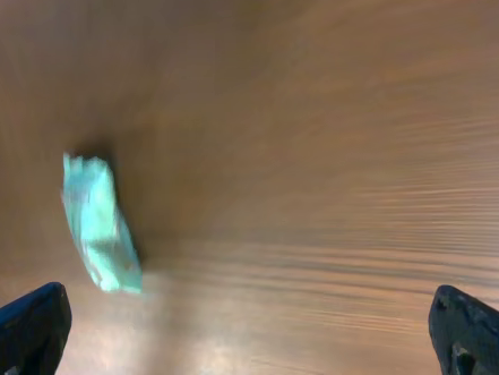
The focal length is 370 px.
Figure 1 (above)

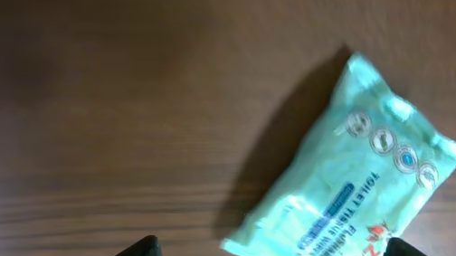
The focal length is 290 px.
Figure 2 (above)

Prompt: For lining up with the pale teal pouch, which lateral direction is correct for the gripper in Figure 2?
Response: right

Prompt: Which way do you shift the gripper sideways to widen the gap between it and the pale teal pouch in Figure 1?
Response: right

